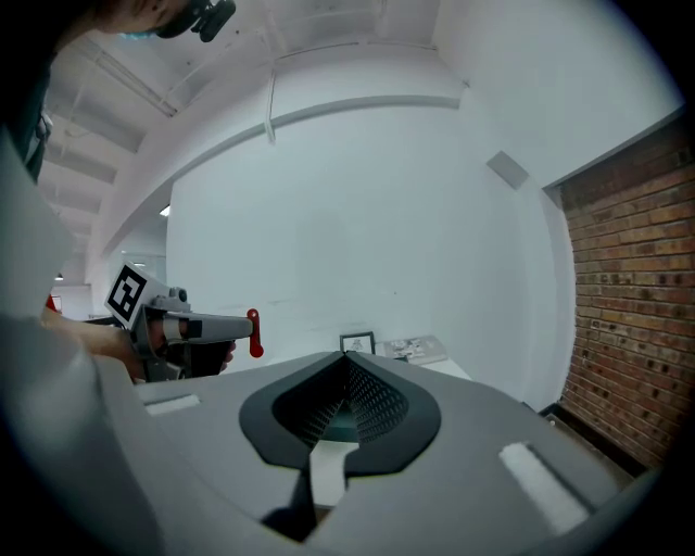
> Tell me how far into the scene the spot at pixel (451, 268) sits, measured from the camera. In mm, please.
672 mm from the camera.
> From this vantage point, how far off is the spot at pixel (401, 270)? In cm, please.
I'd say 69.6 cm.
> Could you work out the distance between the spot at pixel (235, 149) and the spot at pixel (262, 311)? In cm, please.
It comes to 106.6 cm.
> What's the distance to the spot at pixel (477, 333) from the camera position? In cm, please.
64.8 cm from the camera.
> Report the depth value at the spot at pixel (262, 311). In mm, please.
Estimated at 754 mm.
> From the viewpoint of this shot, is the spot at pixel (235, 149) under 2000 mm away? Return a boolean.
true
